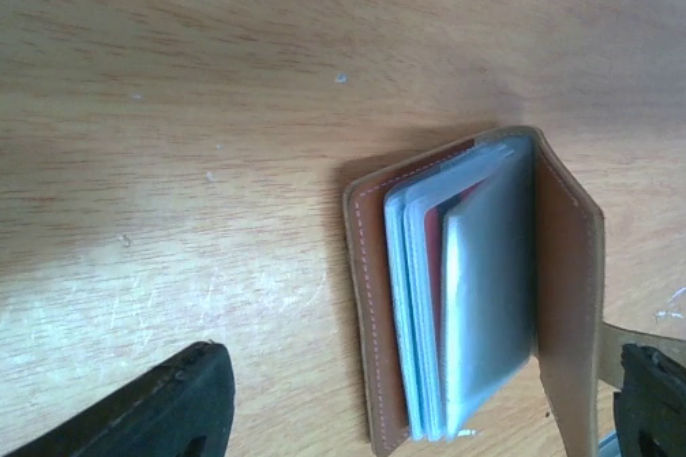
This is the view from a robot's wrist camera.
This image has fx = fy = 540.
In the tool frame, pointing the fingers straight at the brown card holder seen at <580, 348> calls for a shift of 42 mm to the right and 31 mm down.
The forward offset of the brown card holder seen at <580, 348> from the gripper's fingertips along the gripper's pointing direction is 40 mm.
